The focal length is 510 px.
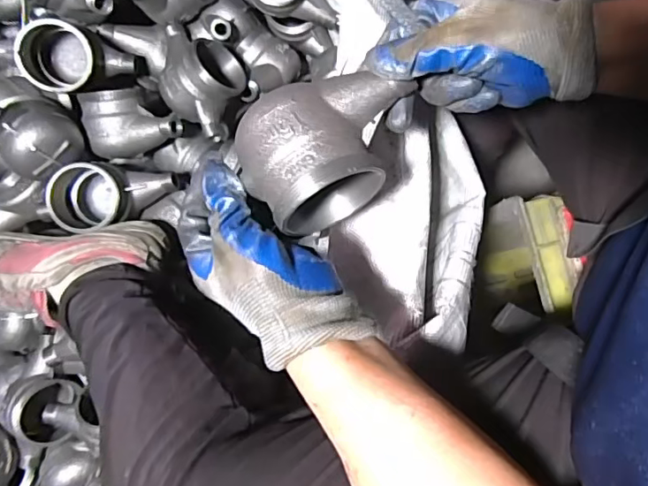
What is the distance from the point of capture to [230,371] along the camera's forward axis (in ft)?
1.423

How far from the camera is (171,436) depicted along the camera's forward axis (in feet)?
1.193

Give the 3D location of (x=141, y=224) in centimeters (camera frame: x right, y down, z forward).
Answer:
(-19.8, -2.2, 59.2)

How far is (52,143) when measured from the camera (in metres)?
0.596

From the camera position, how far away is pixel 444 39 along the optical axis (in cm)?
29.1

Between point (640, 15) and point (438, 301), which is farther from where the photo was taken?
point (438, 301)

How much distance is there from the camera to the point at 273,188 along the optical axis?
0.318 metres

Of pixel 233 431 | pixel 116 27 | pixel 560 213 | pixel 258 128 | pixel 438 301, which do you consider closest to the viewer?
pixel 258 128

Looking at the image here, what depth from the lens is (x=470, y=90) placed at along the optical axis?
320 mm

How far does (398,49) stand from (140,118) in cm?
42.6

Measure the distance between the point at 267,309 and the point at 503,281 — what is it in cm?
71.8

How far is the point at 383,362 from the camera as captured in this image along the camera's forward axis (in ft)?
1.006

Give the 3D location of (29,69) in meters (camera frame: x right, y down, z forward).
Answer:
(-0.326, -0.196, 0.603)

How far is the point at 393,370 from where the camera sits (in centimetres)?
30.4

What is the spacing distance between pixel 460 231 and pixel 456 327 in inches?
3.39

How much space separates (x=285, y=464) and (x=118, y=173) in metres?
0.416

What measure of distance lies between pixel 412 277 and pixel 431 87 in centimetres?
16.0

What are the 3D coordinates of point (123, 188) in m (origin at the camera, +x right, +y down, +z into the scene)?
(-0.226, -0.064, 0.614)

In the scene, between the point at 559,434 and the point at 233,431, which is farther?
the point at 233,431

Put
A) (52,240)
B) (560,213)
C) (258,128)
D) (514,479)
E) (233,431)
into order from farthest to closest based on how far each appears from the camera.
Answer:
(52,240), (560,213), (233,431), (258,128), (514,479)

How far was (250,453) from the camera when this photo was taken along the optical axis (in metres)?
0.333

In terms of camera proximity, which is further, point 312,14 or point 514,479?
point 312,14

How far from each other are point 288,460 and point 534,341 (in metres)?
0.199
